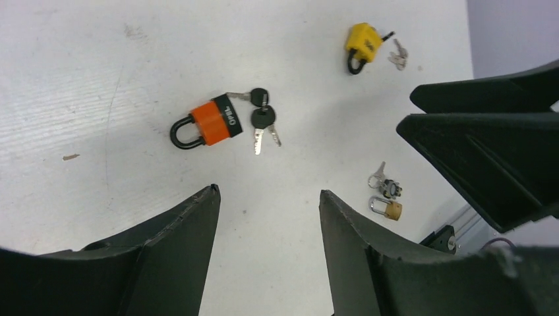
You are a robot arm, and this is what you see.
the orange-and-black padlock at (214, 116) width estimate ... 4.1 cm
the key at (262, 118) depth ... 34.4 cm
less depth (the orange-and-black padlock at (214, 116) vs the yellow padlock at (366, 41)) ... the orange-and-black padlock
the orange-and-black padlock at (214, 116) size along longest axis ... 7.2 cm
